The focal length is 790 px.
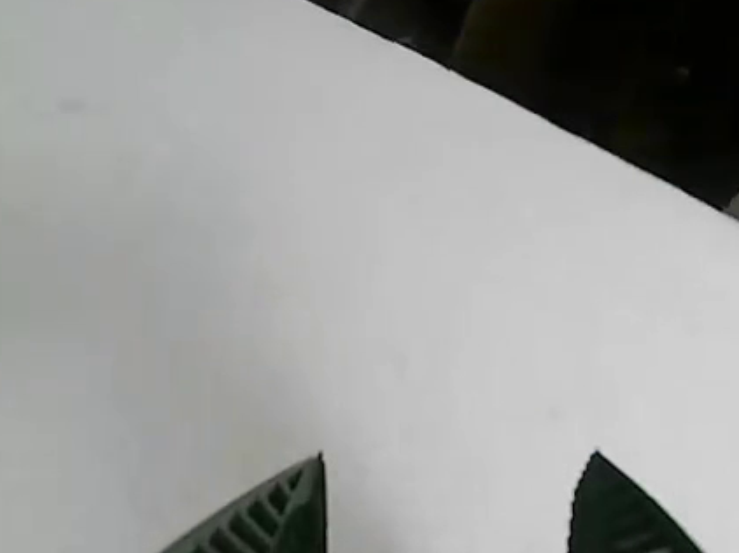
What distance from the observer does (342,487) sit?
360 mm

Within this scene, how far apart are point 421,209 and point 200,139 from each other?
0.124m

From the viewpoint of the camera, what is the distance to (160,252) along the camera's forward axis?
0.396m

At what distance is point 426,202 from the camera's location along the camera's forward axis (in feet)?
1.415

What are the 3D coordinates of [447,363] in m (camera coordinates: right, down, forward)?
(0.039, 0.043, 0.393)

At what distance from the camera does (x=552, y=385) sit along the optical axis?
39.6cm

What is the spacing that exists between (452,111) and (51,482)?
0.943 ft

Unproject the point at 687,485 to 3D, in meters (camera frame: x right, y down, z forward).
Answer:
(0.155, 0.102, 0.385)

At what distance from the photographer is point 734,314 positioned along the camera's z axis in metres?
0.429

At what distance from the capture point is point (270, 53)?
45.8 cm

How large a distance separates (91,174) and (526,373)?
0.800 feet

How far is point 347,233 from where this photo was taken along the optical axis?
0.416 metres

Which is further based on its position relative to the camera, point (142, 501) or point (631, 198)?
point (631, 198)

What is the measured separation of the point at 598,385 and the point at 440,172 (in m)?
0.143

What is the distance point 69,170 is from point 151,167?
0.041 m

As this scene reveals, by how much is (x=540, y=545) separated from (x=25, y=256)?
11.07 inches

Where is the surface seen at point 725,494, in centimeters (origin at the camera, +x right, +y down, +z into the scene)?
(17.5, 10.7, 38.6)

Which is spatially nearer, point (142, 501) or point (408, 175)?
point (142, 501)

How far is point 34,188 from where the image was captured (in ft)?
1.316

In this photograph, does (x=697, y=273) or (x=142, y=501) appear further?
(x=697, y=273)

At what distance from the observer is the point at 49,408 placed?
1.168ft
